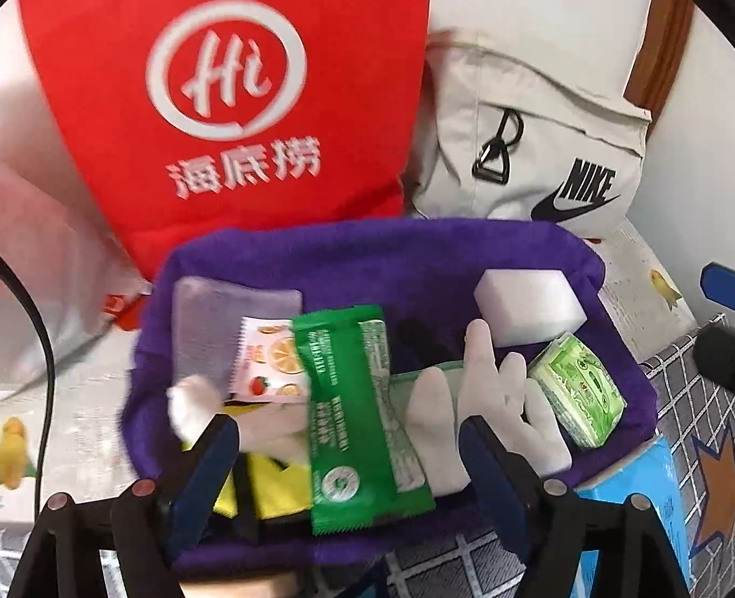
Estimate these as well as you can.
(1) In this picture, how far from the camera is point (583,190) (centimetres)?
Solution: 25.9
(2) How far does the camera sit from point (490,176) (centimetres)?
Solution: 24.0
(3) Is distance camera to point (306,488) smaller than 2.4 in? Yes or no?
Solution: no
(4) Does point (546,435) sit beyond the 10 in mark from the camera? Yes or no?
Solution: no
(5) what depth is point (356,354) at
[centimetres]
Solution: 17.6
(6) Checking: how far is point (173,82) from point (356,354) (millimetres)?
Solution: 182
